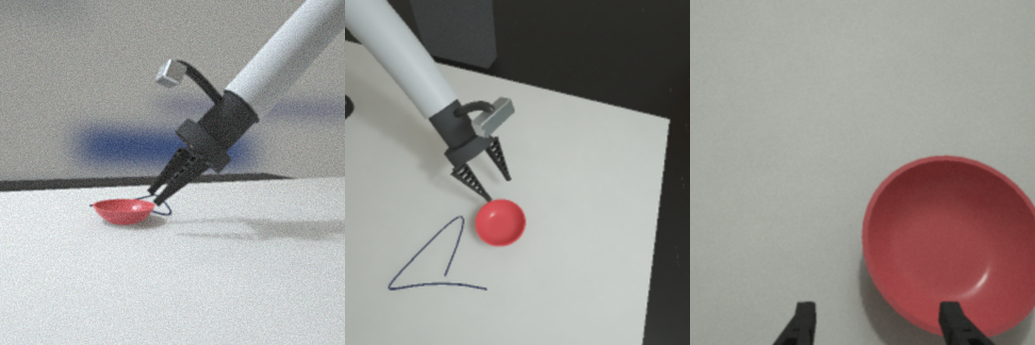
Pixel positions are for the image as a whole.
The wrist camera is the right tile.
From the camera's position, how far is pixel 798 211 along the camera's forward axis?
0.202 metres

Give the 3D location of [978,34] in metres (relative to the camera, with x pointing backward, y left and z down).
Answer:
(-0.271, -0.081, -0.096)

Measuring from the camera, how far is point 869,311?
182mm

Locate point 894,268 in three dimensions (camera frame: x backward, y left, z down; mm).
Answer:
(-186, -17, 51)

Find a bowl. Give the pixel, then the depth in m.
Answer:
[955, 243], 0.199 m

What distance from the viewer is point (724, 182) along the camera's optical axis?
0.674ft

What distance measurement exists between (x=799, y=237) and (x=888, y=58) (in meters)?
0.139

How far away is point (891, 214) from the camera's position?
7.71 inches

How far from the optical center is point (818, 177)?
0.212 meters

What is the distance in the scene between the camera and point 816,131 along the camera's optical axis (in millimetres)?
226

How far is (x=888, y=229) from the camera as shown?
19.4cm

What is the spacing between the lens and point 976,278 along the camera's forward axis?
0.191 meters
